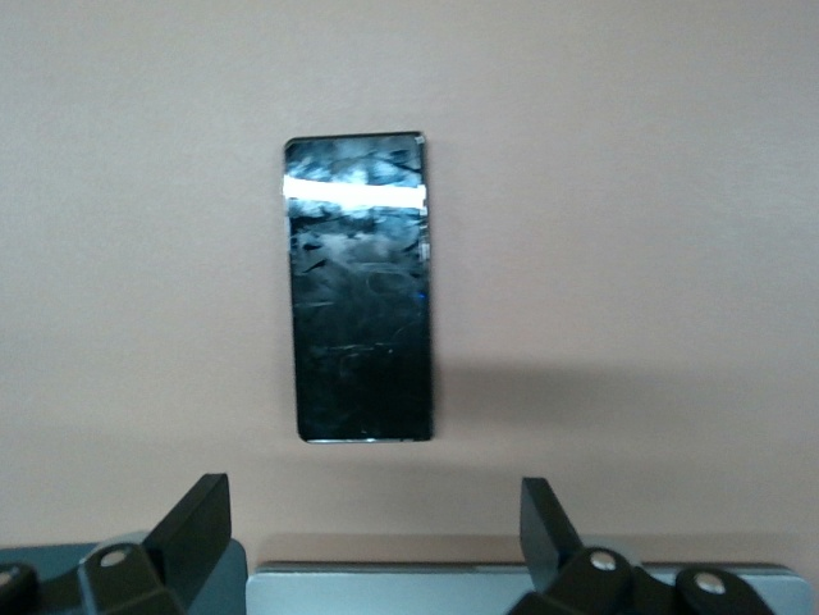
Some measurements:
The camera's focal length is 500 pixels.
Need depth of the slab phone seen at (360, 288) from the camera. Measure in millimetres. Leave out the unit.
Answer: 256
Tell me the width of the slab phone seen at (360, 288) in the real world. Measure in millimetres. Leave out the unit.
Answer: 72
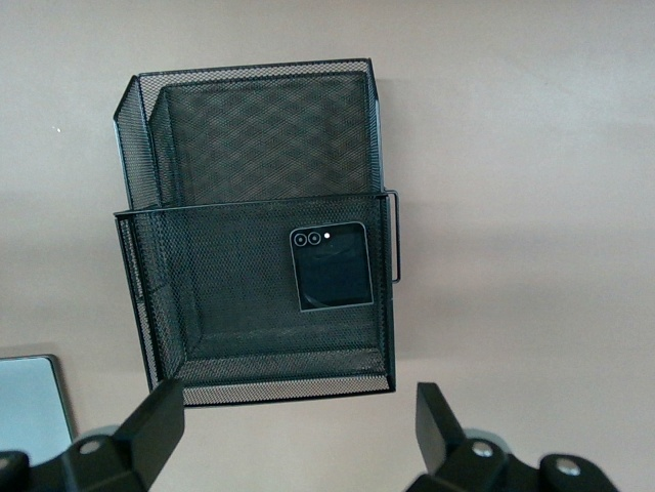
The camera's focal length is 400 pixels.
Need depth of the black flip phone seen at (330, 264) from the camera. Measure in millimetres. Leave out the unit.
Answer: 376
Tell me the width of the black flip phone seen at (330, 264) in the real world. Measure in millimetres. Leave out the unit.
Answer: 72
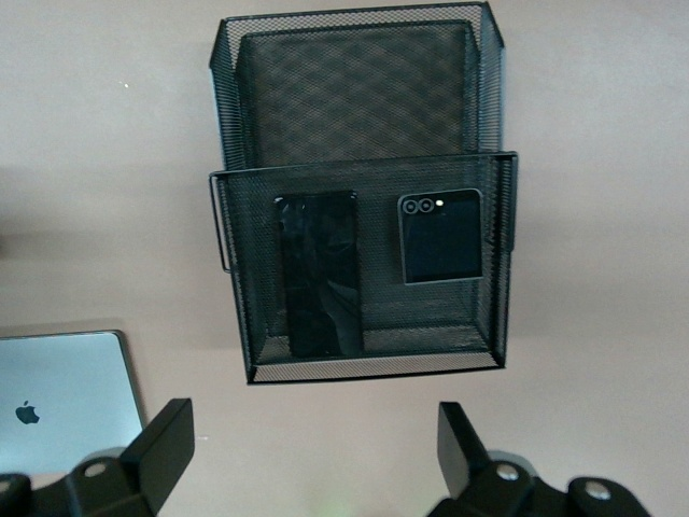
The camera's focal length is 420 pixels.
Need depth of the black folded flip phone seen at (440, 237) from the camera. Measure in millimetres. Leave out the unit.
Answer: 365
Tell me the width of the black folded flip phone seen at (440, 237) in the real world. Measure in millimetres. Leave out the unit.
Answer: 70
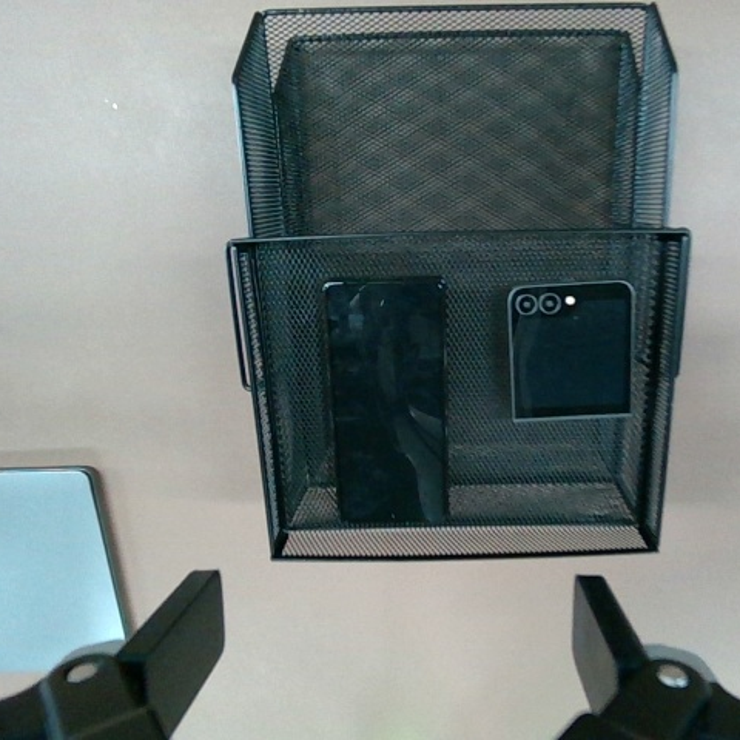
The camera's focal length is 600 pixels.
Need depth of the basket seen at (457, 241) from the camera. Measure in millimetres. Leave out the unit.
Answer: 341
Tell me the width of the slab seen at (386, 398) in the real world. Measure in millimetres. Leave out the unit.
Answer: 68
